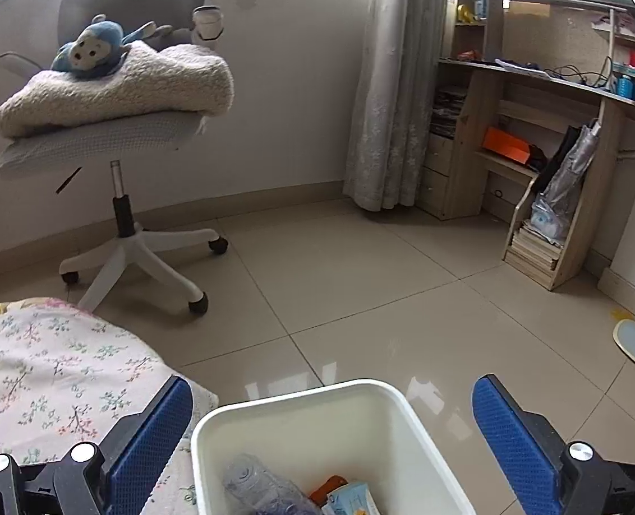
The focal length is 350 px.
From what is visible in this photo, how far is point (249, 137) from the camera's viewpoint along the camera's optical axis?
1338 mm

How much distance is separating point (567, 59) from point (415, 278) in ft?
3.973

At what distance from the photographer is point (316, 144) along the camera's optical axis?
1483mm

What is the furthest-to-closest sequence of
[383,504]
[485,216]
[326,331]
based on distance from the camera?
[485,216] > [326,331] > [383,504]

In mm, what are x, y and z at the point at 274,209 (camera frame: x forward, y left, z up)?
(1494, 187, 211)

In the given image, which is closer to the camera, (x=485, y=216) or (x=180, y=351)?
(x=180, y=351)

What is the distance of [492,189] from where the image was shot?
62.66 inches

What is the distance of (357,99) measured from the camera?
1.294m

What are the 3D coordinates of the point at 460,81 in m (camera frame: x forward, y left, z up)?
(1.302, -0.618, 0.797)

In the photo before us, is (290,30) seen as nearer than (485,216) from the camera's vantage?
Yes

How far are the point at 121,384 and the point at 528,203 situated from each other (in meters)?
1.290

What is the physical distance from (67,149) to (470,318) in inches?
41.50

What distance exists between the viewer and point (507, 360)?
743 mm

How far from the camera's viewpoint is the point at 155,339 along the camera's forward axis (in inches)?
30.24

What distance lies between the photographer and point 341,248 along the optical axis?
3.958 feet

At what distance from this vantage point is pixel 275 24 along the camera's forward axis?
113.9 cm

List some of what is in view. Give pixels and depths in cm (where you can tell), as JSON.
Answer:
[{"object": "clear bottle", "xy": [267, 490]}, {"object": "white trash bin", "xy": [441, 473], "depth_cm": 26.1}, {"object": "wooden desk", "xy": [548, 143], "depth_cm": 118.9}]

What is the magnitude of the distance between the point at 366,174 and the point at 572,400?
42.29 inches
